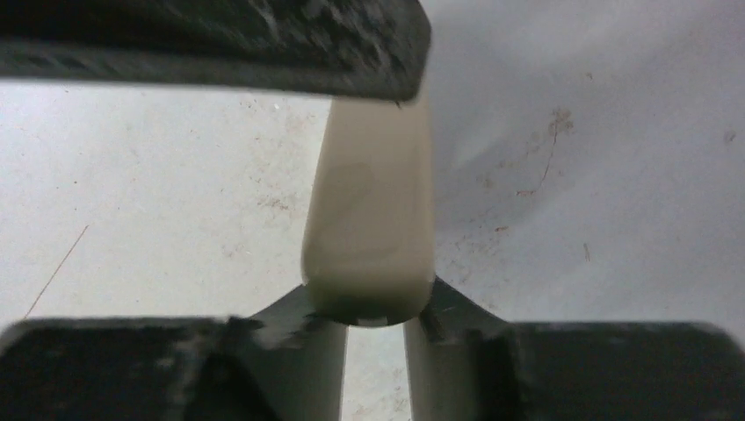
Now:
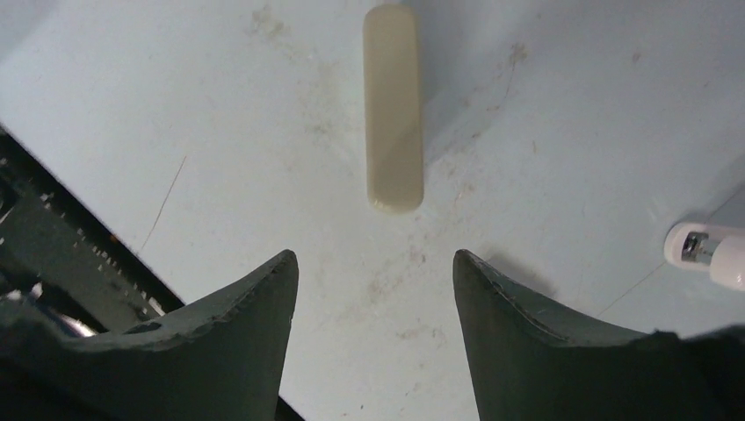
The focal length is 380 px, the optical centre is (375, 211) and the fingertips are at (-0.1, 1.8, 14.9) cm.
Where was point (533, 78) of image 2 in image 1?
[583, 156]
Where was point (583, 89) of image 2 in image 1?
[655, 174]
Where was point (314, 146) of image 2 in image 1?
[268, 227]
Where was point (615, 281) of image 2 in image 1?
out of view
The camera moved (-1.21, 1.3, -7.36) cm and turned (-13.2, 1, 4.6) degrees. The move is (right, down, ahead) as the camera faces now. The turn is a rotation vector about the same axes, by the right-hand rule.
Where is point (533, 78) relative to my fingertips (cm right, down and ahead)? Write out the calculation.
Match in image 1: (583, 156)
Lens distortion: small
Without the rotation = (583, 156) rotated by (13.2, -1, -4.6) degrees = (579, 45)
Parallax in x = 579 - 533 = 46 px
Pixels from centre = 579 - 375 = 204 px
Depth = (focal length * move right - pixels from centre * move ahead) / parallax = (380 * (-1.21) - 204 * (-7.36)) / 46 = (-459.8 - (-1501.44)) / 46 = 1041.64 / 46 = 22.6 cm
Right of the camera = (x - centre x) * depth / focal length = (533 - 375) * 22.6 / 380 = 9.4 cm
Down from the camera = (y - centre y) * depth / focal length = (78 - 211) * 22.6 / 380 = -7.9 cm
Offset = (right, down, depth) - fingertips = (9.4, -7.9, 22.6) - (-0.1, 1.8, 14.9) = (9.5, -9.7, 7.7) cm
Between the fingers? no
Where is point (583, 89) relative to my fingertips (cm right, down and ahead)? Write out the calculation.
Match in image 1: (655, 174)
Lens distortion: small
Without the rotation = (655, 174) rotated by (13.2, -1, -4.6) degrees = (653, 59)
Parallax in x = 653 - 583 = 70 px
Pixels from centre = 653 - 375 = 278 px
Depth = (focal length * move right - pixels from centre * move ahead) / parallax = (380 * (-1.21) - 278 * (-7.36)) / 70 = (-459.8 - (-2046.08)) / 70 = 1586.28 / 70 = 22.7 cm
Right of the camera ≈ 12.6 cm
Down from the camera ≈ -7.4 cm
Offset = (right, down, depth) - fingertips = (12.6, -7.4, 22.7) - (-0.1, 1.8, 14.9) = (12.7, -9.2, 7.8) cm
Between the fingers? no
